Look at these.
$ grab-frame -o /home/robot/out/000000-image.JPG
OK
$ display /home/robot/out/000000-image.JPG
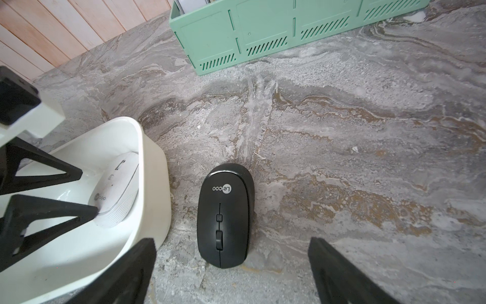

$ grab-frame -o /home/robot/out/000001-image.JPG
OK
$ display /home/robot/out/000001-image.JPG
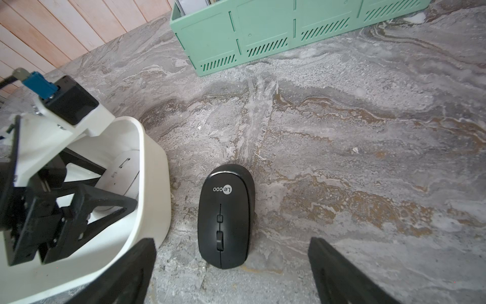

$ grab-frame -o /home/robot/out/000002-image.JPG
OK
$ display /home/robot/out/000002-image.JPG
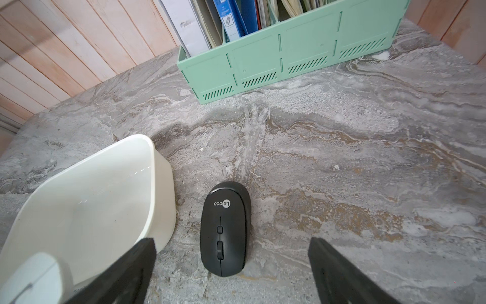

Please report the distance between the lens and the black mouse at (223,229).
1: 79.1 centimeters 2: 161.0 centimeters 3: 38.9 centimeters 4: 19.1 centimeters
4
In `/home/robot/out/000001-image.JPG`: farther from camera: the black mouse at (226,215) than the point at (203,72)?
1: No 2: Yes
1
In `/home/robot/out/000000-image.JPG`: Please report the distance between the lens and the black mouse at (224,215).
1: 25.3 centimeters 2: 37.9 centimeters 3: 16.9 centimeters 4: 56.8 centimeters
3
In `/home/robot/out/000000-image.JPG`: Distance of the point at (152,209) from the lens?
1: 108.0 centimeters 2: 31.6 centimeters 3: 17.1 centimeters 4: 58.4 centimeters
3
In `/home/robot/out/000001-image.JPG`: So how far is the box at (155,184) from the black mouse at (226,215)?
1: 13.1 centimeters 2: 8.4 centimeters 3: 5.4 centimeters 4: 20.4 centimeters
2
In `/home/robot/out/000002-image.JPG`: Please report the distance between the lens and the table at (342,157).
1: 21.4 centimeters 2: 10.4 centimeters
1
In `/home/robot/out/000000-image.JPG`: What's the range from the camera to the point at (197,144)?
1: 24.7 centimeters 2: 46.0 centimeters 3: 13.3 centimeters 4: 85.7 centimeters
1
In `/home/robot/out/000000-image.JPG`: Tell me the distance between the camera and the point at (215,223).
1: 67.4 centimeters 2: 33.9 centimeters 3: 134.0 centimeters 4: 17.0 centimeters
4
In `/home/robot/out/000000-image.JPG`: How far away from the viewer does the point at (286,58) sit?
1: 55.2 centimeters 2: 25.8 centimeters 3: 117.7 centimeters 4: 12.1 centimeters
2
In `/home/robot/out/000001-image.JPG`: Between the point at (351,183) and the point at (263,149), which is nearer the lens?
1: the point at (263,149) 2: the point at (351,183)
2
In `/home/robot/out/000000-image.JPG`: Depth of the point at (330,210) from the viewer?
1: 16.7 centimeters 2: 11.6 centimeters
1
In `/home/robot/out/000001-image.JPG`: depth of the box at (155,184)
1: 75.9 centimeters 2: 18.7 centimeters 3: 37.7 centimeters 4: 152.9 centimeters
2
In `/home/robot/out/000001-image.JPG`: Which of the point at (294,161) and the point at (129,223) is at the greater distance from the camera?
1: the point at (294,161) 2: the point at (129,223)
2
